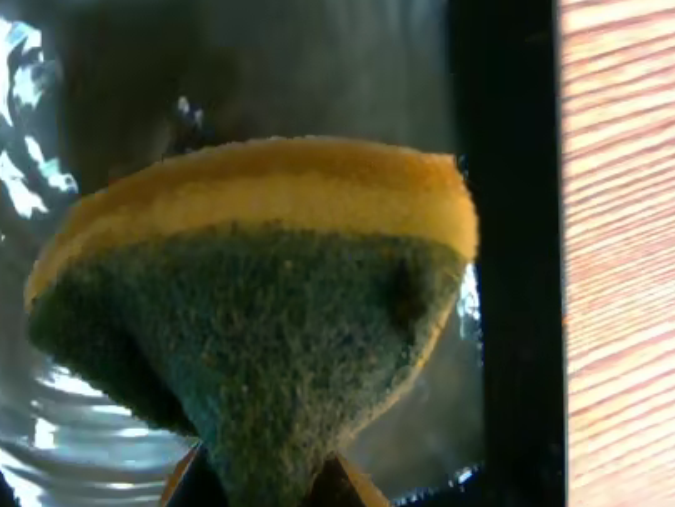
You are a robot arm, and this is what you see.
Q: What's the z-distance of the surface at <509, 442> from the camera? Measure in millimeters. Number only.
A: 222
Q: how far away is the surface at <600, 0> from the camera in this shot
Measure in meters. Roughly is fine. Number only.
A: 0.18
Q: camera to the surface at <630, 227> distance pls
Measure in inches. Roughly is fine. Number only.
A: 9
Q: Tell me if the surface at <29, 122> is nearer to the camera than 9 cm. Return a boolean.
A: False
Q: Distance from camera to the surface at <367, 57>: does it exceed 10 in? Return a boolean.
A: False
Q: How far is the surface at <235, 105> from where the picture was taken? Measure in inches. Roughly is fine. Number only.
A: 6
